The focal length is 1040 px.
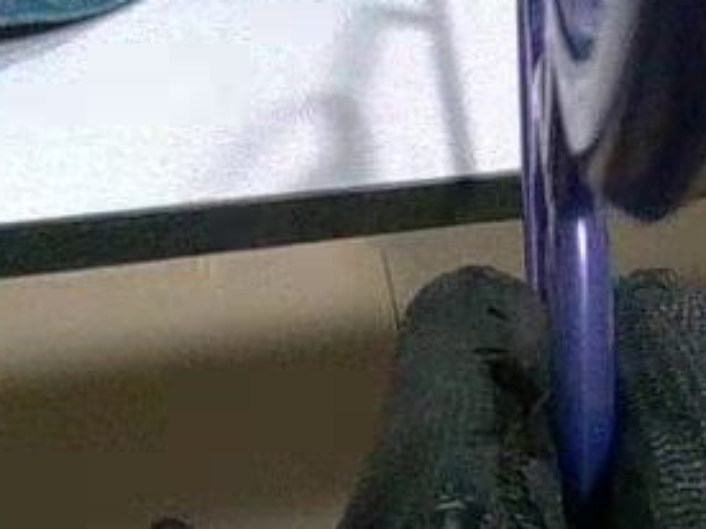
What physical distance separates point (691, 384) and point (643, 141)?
20 millimetres

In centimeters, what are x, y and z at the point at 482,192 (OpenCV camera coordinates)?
(3.2, -1.7, 24.6)

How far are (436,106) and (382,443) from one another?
19.9 cm

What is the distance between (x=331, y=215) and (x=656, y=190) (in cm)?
18.6

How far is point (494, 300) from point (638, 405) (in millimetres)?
15

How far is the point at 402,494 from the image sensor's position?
6.3cm

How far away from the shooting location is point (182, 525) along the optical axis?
0.97m

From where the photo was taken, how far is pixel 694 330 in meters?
0.07

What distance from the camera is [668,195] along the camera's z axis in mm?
58

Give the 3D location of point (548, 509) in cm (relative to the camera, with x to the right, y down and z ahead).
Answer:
(1.2, 1.5, 6.2)

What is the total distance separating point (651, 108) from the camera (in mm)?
55

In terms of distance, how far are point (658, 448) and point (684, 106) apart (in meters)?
0.02

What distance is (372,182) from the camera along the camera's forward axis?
0.24 m

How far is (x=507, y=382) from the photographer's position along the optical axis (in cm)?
7.1

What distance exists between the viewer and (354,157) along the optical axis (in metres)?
0.25

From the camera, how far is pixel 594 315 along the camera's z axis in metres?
0.07

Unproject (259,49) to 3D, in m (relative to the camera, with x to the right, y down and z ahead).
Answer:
(-0.024, -0.057, 0.276)
